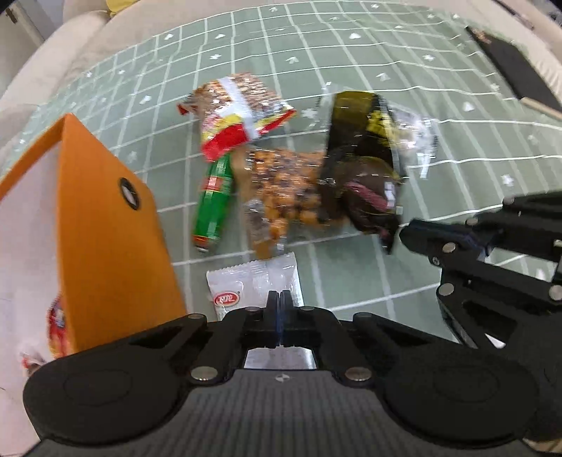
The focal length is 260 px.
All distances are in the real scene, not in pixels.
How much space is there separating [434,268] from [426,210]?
4.6 centimetres

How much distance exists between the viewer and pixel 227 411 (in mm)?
47

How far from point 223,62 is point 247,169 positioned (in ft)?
0.641

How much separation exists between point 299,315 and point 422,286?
0.369 ft

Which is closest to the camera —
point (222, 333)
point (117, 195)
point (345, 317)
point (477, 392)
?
point (477, 392)

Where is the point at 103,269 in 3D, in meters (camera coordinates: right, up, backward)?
(-0.082, -0.016, -0.099)

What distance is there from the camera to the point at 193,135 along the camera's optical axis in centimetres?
23.2

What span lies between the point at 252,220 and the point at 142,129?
0.613 ft

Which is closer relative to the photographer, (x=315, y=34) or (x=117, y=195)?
(x=117, y=195)

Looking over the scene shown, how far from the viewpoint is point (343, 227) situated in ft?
0.612

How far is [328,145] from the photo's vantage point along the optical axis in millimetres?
168

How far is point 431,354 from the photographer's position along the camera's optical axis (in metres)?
0.060

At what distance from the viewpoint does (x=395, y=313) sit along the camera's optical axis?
0.533 feet

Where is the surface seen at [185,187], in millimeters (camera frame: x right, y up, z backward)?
(-83, 41, -213)

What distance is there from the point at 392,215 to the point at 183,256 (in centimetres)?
15.1

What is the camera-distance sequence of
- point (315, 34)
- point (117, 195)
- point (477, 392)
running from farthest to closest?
point (315, 34) > point (117, 195) > point (477, 392)

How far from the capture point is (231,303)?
0.174 meters

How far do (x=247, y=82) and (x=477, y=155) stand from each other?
0.222m

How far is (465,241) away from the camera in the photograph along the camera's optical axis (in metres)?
0.097

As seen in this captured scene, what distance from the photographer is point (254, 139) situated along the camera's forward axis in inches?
7.90

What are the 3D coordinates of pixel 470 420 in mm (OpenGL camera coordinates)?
(40, -39, -34)

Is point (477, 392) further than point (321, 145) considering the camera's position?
No

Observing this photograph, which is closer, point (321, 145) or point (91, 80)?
point (321, 145)
